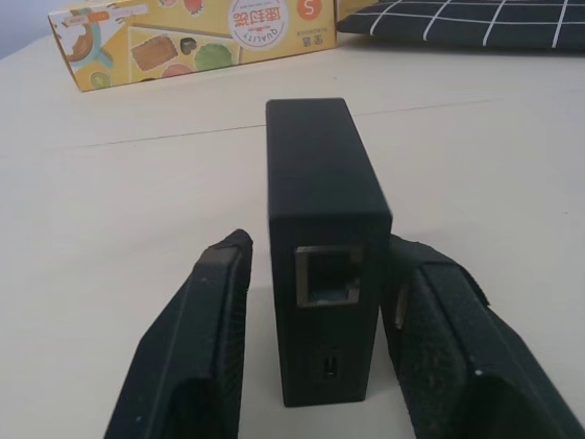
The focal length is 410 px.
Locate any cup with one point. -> The camera can't see the cup from here.
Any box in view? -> yes
